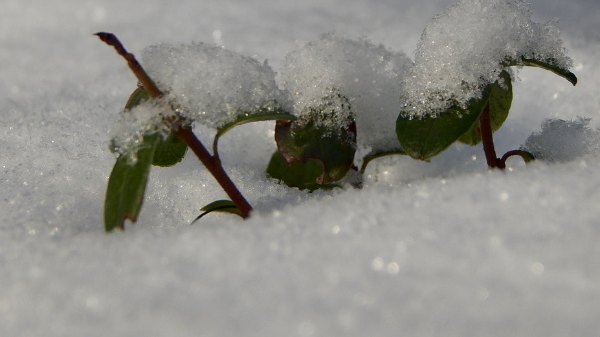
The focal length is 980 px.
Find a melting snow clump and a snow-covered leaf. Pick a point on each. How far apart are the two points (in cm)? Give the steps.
Melting snow clump: at (474, 50), depth: about 16.4 cm
Snow-covered leaf: at (129, 185), depth: about 14.7 cm
Offset across the image: about 5.8 cm
Depth offset = 16.4 - 14.7 = 1.7 cm
Total distance = sqrt(offset across the image^2 + depth offset^2) = sqrt(5.8^2 + 1.7^2) = 6.0 cm
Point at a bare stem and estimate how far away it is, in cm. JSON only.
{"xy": [185, 130], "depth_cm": 15.8}
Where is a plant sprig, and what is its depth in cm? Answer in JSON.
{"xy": [337, 113], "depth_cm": 17.2}
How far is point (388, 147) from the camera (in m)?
0.180
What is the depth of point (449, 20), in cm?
17.1
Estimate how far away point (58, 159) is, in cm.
18.5
